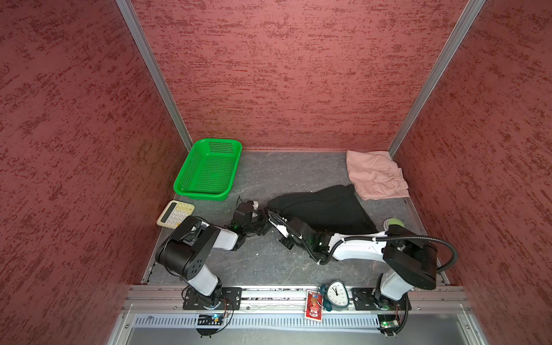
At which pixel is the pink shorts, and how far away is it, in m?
(373, 174), 1.087 m
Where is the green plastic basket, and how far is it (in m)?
(209, 170), 1.136 m
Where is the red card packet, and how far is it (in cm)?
(314, 300), 73.3 cm
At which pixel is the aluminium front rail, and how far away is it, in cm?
(293, 315), 72.6 cm
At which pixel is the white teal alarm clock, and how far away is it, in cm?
(335, 296), 73.0 cm
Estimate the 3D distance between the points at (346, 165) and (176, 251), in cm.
92.7
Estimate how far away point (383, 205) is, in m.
1.01
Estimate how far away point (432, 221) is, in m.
0.94
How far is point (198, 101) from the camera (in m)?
1.01
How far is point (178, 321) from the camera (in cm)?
71.5
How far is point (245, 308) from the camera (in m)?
0.74
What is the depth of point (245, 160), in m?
1.19
